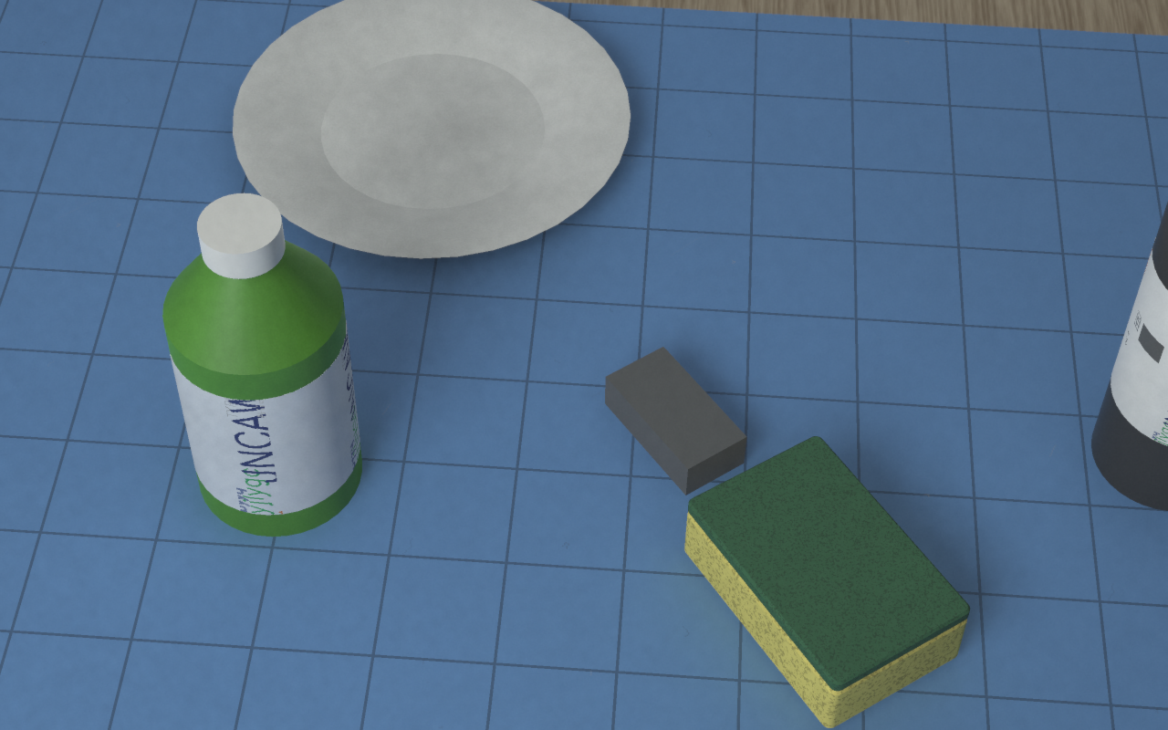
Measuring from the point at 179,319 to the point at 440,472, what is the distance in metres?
0.142

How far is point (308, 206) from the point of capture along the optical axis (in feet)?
3.044

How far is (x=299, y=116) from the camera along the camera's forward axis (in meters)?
0.971

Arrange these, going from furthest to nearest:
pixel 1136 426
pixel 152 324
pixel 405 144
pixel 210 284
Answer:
pixel 405 144
pixel 152 324
pixel 1136 426
pixel 210 284

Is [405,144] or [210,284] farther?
[405,144]

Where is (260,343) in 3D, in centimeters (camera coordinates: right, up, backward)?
(-11.7, 0.8, -74.7)

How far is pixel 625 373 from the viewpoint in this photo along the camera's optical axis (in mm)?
861

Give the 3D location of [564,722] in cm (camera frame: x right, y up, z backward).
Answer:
(-0.7, -13.4, -77.5)

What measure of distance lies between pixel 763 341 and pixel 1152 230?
19.3cm

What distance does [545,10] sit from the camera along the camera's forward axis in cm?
101.3

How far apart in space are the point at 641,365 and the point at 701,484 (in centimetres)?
5.8

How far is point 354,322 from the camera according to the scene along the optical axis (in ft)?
2.954

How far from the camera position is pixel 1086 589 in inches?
32.11

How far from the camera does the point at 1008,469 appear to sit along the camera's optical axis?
853mm

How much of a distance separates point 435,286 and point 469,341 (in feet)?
0.118

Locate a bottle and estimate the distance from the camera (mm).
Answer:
(264,373), 750 mm

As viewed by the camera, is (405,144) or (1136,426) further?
(405,144)

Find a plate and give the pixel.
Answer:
(431, 124)

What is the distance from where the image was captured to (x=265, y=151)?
95.0cm
